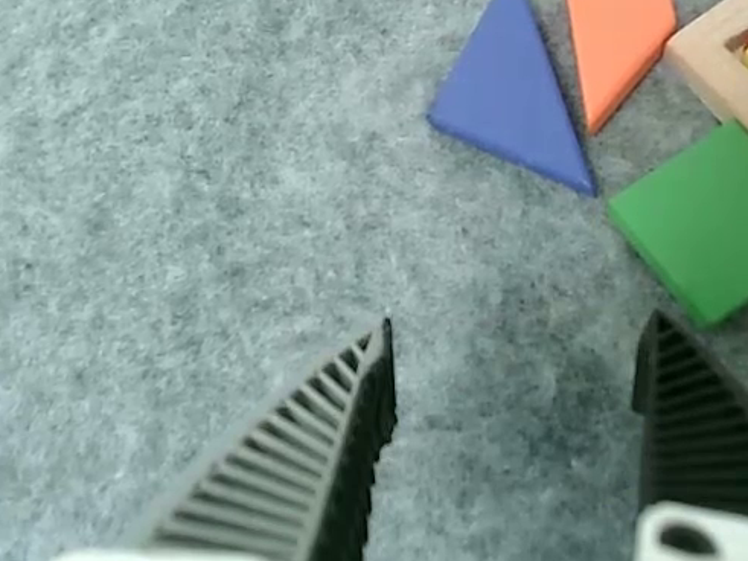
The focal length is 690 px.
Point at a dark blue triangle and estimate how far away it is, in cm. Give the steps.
Pixel: (506, 90)
Endpoints: (432, 124), (558, 77)
Span in the image = √((558 − 432)² + (124 − 77)²) = 134 px
Actual span ≈ 3.3 cm
Distance from the camera = focal length × actual span ÷ span in the image = 690 × 3.3 ÷ 134 = 17.0 cm
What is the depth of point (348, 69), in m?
0.195
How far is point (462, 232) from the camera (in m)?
0.172
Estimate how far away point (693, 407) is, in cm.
9.9
